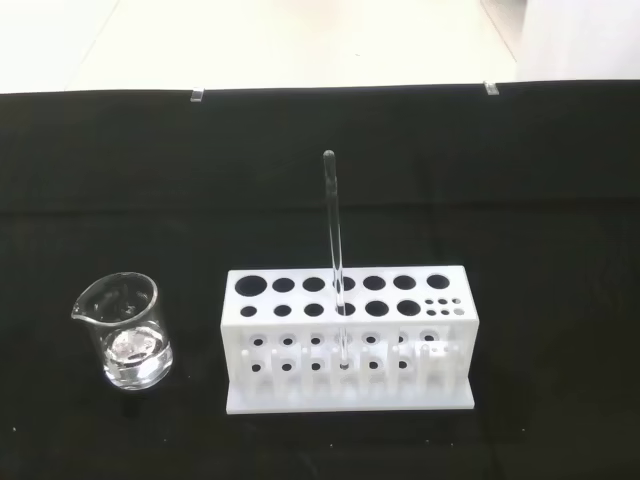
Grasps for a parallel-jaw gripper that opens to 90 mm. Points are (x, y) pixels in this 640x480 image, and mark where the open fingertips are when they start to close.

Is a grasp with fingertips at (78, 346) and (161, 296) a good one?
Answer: Yes

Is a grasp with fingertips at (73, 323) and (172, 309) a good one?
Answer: Yes

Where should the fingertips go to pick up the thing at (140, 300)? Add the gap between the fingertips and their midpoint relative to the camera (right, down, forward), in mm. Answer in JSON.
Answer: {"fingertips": [[70, 337], [169, 303]], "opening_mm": 90, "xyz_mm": [-186, 74, 568]}

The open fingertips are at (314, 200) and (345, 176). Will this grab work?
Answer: Yes

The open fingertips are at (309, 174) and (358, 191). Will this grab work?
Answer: Yes

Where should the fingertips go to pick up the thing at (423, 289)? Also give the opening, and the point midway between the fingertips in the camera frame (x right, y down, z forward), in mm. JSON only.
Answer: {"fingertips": [[321, 177], [348, 189]], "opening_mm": 26, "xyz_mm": [9, -44, 471]}

